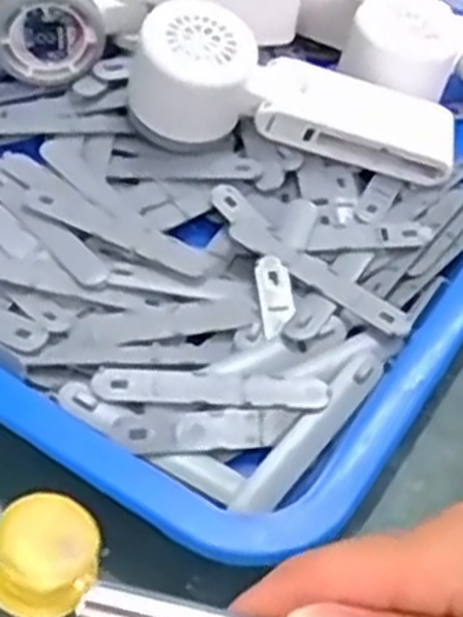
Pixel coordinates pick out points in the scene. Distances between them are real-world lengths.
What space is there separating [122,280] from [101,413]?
73mm

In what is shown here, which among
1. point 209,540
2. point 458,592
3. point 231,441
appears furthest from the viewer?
point 231,441

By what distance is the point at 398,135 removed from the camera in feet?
1.568

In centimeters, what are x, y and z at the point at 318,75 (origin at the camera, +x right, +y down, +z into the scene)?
(4.4, -11.7, 47.9)

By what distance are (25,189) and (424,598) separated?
30.0cm

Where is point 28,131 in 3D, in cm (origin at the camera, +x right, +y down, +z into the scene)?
(-10.5, -9.1, 49.2)

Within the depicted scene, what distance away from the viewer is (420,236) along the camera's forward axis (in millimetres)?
451

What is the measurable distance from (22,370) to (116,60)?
19.8 cm

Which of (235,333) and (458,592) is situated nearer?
(458,592)

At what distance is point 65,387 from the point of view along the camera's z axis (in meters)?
0.374

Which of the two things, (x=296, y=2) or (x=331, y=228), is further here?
(x=296, y=2)

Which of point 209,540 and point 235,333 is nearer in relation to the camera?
point 209,540

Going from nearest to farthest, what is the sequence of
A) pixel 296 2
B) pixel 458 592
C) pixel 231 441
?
pixel 458 592
pixel 231 441
pixel 296 2

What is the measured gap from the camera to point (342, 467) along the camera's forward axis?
35.4cm

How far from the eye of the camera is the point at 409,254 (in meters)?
0.445

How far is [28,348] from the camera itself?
1.292 ft

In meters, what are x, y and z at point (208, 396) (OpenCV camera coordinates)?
(-0.009, 0.035, 0.380)

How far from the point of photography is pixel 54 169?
1.530 ft

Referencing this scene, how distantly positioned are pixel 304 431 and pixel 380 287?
93mm

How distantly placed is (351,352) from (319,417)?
0.035 m

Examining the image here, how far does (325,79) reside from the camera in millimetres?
481

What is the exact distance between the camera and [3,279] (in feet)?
1.366

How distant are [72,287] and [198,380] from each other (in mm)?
75
